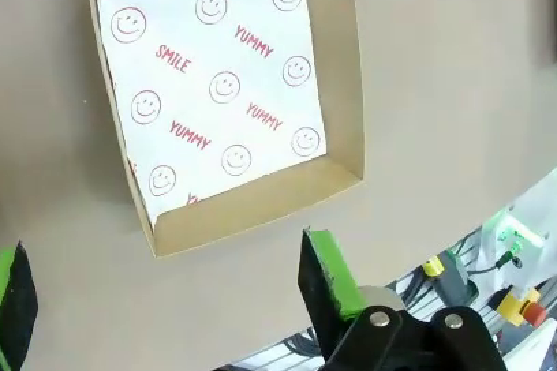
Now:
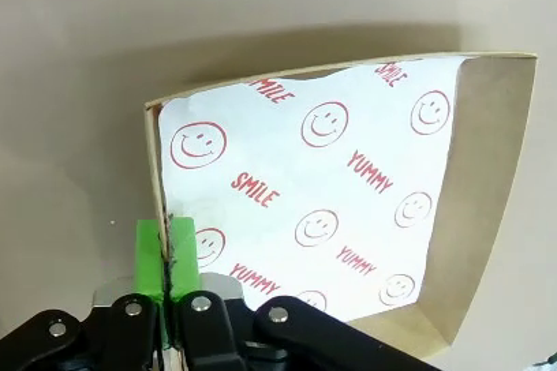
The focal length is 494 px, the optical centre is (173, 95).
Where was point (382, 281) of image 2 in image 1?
[291, 134]
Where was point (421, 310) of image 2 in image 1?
[329, 158]
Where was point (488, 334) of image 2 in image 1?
[403, 193]
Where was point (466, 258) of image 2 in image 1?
[345, 97]
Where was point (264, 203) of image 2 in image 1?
[182, 70]
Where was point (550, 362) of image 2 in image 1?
[498, 266]
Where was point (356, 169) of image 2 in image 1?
[242, 39]
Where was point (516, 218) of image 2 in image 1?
[387, 78]
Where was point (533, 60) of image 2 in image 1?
out of view
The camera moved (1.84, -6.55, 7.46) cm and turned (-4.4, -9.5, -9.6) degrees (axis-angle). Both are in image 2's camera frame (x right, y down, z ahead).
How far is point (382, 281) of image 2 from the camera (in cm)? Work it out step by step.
In image 1: (291, 134)
Lens distortion: too large to triangulate
Depth by eye ≈ 19.4 cm
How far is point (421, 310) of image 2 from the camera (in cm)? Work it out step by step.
In image 1: (329, 158)
Lens distortion: too large to triangulate
Depth by eye ≈ 19.8 cm
